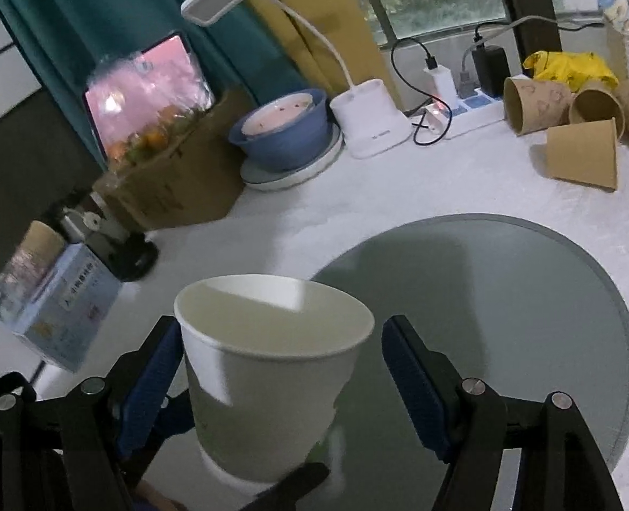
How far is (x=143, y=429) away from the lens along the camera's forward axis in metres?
0.071

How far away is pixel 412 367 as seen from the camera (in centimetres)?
9.1

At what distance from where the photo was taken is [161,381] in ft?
0.288

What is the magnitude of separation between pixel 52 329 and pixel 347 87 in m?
0.570

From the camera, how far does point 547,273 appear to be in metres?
0.220

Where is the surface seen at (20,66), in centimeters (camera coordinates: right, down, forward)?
(-55.3, -35.2, 35.9)

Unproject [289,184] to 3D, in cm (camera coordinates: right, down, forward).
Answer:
(-3.6, -10.3, 47.2)

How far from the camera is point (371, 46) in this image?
41.1 cm

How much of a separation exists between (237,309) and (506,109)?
0.429 meters

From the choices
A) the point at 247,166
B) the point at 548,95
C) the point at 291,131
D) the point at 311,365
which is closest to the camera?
the point at 311,365

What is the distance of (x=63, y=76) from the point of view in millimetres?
434

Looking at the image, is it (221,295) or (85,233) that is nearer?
(221,295)

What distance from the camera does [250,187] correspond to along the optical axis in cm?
53.3

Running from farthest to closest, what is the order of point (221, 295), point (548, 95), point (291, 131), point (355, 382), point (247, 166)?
point (247, 166), point (291, 131), point (548, 95), point (355, 382), point (221, 295)

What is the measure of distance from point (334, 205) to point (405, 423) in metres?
0.273

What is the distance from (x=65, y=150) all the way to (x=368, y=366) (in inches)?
25.15

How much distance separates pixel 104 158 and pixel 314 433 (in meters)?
0.630

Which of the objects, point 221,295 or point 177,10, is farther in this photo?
point 177,10

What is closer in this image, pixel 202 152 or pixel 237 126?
pixel 202 152

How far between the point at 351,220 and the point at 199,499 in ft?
1.057

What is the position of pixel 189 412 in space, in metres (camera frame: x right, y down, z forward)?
(-0.061, 0.082, 0.147)

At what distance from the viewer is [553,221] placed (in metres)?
0.248

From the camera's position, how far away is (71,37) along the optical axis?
436 millimetres
